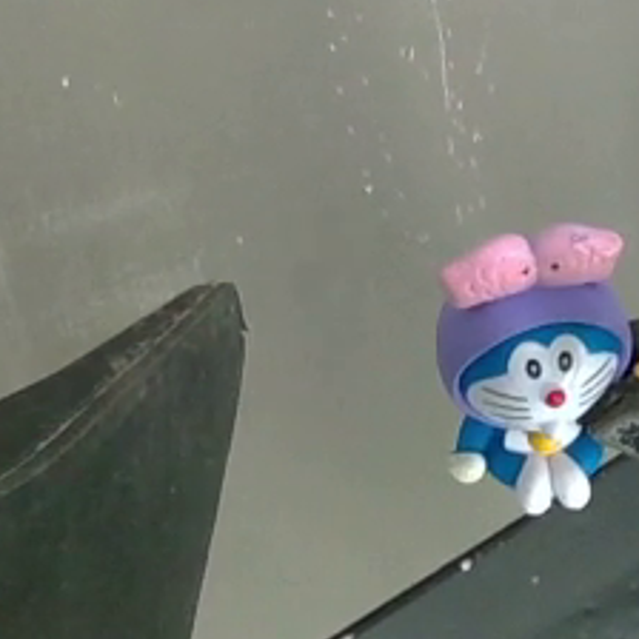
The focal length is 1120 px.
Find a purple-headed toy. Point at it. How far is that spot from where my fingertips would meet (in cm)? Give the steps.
Where the fingertips would meet: pixel (480, 311), depth ≈ 14.9 cm
Purple-headed toy: pixel (532, 338), depth ≈ 15.5 cm
Ahead = object depth − fingertip depth = 15.5 − 14.9 = 0.6 cm
Right of the fingertips ≈ 0.7 cm
Down from the fingertips ≈ 0.5 cm
Total distance = √(ahead² + right² + down²) = √(0.6² + 0.7² + 0.5²) = 1.0 cm
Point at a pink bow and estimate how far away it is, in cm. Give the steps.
Location: (569, 252)
Edges: (444, 280), (623, 244)
Apparent size = √((623 − 444)² + (280 − 244)²) = 183 px
Physical size ≈ 2.6 cm
Depth = focal length × physical size ÷ apparent size = 1120 × 2.6 ÷ 183 = 15.9 cm
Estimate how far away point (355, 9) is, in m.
0.408
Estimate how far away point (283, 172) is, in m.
0.377
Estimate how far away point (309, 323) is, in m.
0.372
